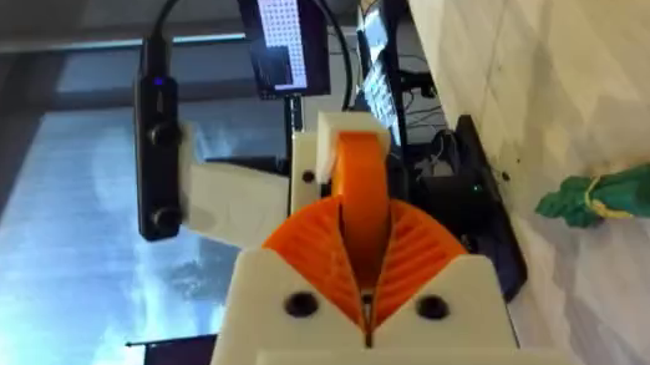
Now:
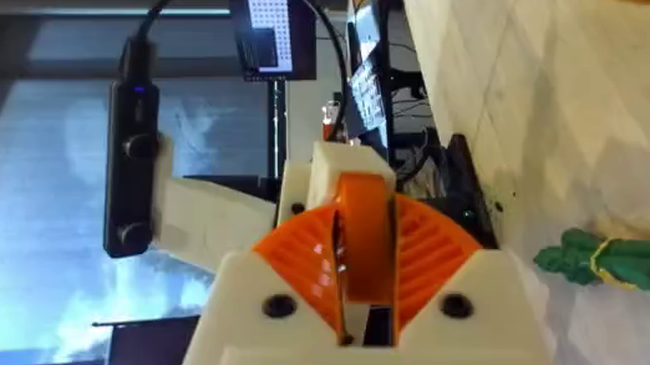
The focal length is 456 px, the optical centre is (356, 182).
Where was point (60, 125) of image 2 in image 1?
[88, 153]
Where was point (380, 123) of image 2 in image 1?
[392, 122]
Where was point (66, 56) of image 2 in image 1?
[92, 88]
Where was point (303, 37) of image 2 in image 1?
[316, 53]
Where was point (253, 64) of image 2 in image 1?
[268, 82]
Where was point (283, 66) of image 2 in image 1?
[298, 83]
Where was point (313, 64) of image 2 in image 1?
[326, 79]
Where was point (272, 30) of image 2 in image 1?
[285, 48]
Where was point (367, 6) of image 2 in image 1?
[375, 10]
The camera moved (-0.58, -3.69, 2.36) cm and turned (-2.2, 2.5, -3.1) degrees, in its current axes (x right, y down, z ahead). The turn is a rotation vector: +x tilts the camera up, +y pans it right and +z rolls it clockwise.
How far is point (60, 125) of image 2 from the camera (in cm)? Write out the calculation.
Same point in image 1: (88, 153)
Lens distortion: small
Without the rotation = (88, 153) rotated by (2.2, -2.5, 3.1) degrees = (62, 119)
Disparity in y = 119 - 125 = -6 px, too small to triangulate
Depth by eye ≈ 279.4 cm
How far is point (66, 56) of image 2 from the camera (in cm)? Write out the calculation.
Same point in image 1: (92, 88)
Lens distortion: small
Without the rotation = (92, 88) rotated by (2.2, -2.5, 3.1) degrees = (68, 52)
Disparity in y = 52 - 56 = -4 px, too small to triangulate
Depth by eye ≈ 303.5 cm
